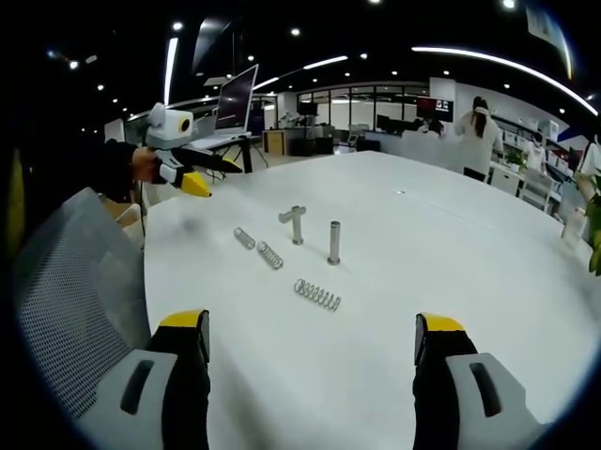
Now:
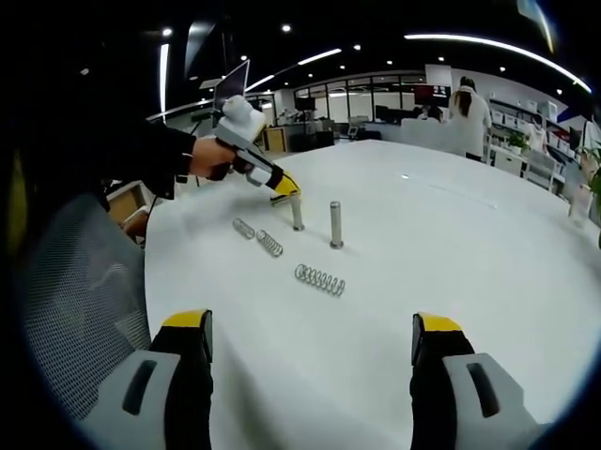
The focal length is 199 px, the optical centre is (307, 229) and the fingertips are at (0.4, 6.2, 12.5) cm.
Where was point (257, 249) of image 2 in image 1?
[258, 260]
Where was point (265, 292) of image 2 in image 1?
[264, 305]
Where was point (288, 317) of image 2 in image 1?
[286, 330]
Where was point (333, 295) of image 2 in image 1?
[330, 311]
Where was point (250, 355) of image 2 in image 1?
[249, 367]
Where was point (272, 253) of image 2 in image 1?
[272, 265]
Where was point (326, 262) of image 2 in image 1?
[323, 277]
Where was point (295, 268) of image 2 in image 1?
[294, 282]
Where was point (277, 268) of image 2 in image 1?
[276, 281]
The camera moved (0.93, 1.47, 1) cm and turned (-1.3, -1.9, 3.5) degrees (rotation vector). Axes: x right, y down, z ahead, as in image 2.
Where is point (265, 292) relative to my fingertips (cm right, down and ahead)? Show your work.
Match in image 1: (264, 305)
Lens distortion: small
With the camera's turn undone = (264, 305) rotated by (1.3, 1.9, -3.5) degrees = (276, 302)
Shift in x = 276 − 265 = 11 px
Pixels from centre = 276 − 307 = -31 px
Depth = (focal length × move right − pixels from centre × move ahead) / shift = (199 × 0.93 − (-31) × 1) / 11 = (185.07 − (-31)) / 11 = 216.07 / 11 = 19.6 cm
Right of the camera ≈ -4.4 cm
Down from the camera ≈ 6.6 cm
Offset = (right, down, depth) − fingertips = (-4.4, 6.6, 19.6) − (0.4, 6.2, 12.5) = (-4.8, 0.4, 7.1) cm
Between the fingers? no
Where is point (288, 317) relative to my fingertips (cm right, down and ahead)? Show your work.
Match in image 1: (286, 330)
Lens distortion: small
With the camera's turn undone = (286, 330) rotated by (1.3, 1.9, -3.5) degrees = (299, 325)
Shift in x = 299 − 288 = 11 px
Pixels from centre = 299 − 307 = -8 px
Depth = (focal length × move right − pixels from centre × move ahead) / shift = (199 × 0.93 − (-8) × 1) / 11 = (185.07 − (-8)) / 11 = 193.07 / 11 = 17.6 cm
Right of the camera ≈ -1.8 cm
Down from the camera ≈ 8.4 cm
Offset = (right, down, depth) − fingertips = (-1.8, 8.4, 17.6) − (0.4, 6.2, 12.5) = (-2.2, 2.2, 5.1) cm
Between the fingers? no
